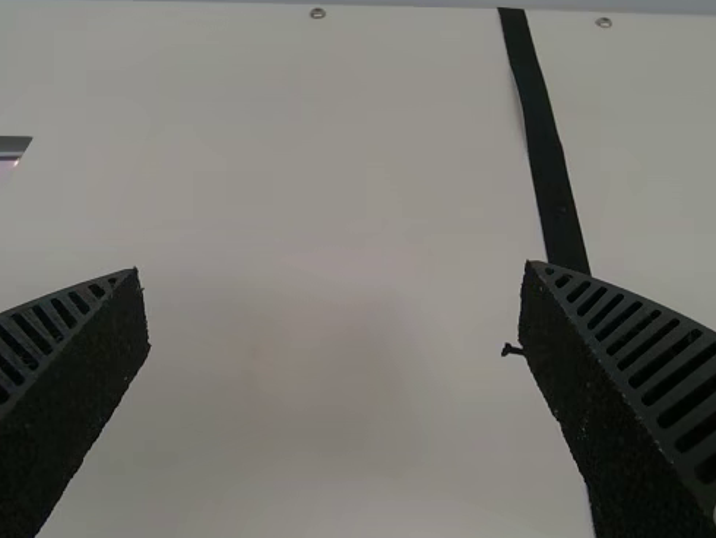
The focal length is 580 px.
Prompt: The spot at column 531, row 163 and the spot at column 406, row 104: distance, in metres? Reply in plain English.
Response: Around 0.108 m, point to point.

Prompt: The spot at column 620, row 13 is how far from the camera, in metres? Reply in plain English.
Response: Somewhere near 0.528 m.

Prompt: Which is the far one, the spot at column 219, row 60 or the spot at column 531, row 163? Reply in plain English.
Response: the spot at column 219, row 60

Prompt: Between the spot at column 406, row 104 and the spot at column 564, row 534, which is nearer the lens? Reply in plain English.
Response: The spot at column 564, row 534 sits closer.

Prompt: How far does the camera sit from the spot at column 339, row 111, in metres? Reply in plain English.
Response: It's 0.441 m away.

